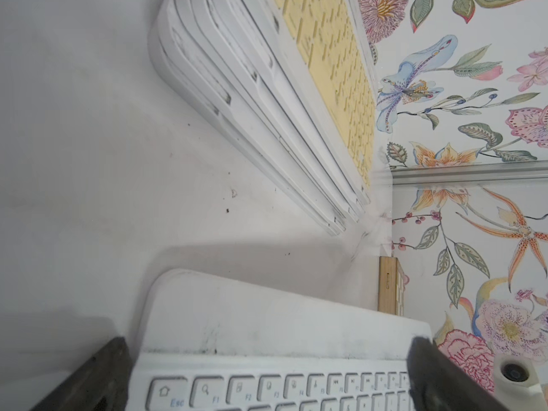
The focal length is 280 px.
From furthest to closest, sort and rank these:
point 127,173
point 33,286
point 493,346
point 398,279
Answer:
point 493,346
point 398,279
point 127,173
point 33,286

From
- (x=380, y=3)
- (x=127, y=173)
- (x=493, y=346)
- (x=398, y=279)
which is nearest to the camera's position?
(x=127, y=173)

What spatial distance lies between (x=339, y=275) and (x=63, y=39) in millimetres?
297

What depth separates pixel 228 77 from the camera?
0.123 m

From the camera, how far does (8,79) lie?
0.232ft

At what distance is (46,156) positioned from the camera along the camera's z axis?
0.256 feet

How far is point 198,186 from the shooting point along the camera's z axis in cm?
13.0

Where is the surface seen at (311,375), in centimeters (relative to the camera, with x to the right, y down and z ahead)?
(1.9, 8.2, 14.9)

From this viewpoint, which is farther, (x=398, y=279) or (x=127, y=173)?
(x=398, y=279)

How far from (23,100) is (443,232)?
31.71 inches

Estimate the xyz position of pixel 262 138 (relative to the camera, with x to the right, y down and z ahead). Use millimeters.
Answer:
(-7, -36, 160)

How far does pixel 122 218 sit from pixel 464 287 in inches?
29.89

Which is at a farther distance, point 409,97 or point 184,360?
point 409,97

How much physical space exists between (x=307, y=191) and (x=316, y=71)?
8.2 cm

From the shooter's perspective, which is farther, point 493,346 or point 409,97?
point 493,346

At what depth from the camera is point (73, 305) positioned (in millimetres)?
84

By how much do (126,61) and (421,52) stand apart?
495 mm

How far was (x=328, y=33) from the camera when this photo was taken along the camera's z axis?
18.1 cm

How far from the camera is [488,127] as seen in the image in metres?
0.581

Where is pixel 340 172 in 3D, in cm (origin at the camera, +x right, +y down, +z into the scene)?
(5.3, -2.5, 22.5)

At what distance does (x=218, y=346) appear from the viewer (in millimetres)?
116

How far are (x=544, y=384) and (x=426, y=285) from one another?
0.799 ft

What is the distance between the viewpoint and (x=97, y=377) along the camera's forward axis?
7.9 cm
